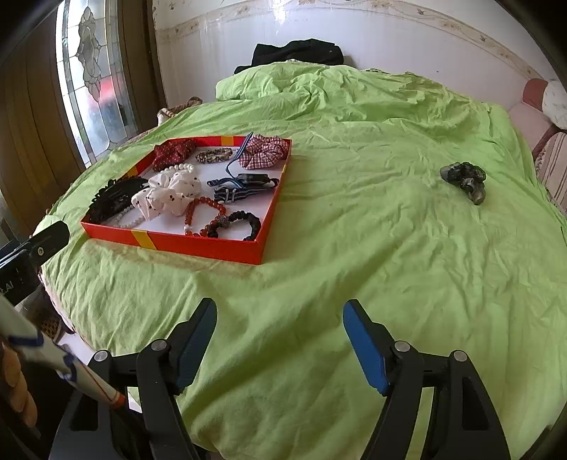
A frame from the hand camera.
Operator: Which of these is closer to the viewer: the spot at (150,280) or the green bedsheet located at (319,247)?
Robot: That would be the spot at (150,280).
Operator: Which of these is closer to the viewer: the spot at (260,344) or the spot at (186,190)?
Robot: That would be the spot at (260,344).
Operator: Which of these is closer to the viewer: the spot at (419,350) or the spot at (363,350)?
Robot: That would be the spot at (363,350).
